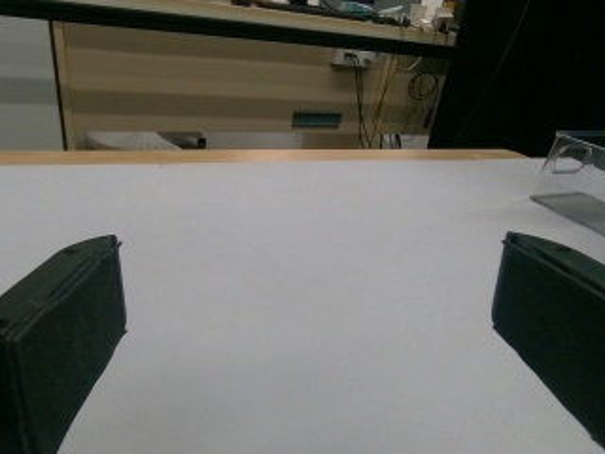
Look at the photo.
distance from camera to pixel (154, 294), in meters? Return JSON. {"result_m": 0.227}
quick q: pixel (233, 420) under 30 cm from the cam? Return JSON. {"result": true}
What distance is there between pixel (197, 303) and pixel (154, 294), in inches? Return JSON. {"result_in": 1.0}
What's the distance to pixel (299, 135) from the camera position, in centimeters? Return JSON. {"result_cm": 163.0}
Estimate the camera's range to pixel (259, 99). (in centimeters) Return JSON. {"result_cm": 149.1}
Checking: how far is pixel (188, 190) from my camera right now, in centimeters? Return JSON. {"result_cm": 35.2}
